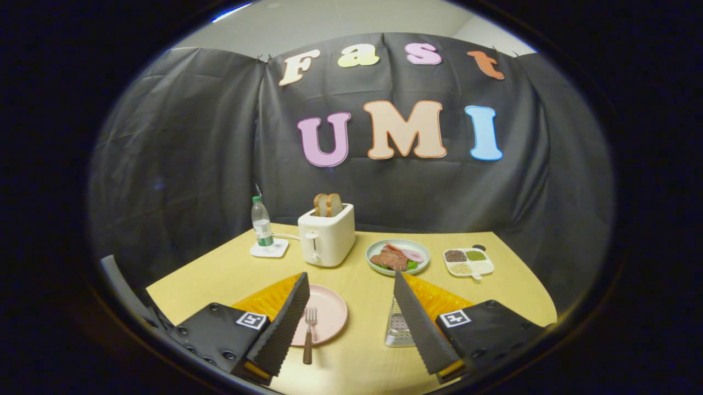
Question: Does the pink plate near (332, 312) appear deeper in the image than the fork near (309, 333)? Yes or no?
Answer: Yes

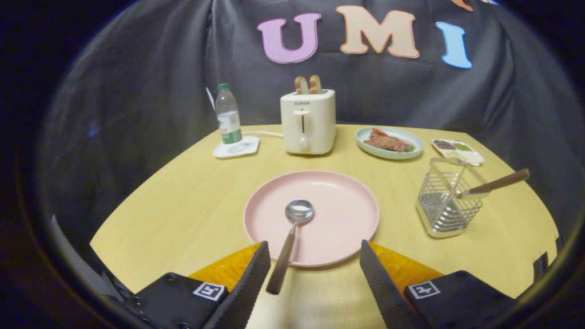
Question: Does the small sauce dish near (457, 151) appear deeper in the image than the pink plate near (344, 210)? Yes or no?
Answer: Yes

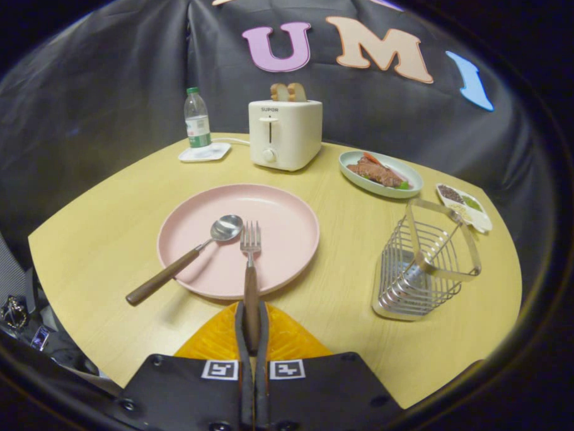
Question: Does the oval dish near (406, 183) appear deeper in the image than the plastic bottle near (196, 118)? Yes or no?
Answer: No

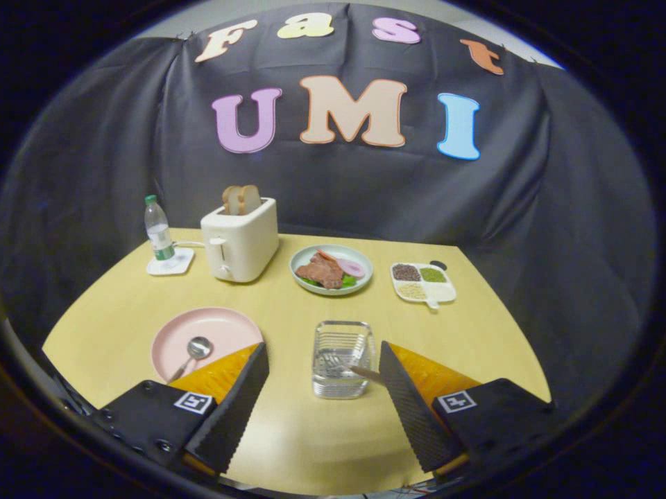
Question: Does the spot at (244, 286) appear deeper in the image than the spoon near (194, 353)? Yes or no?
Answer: Yes

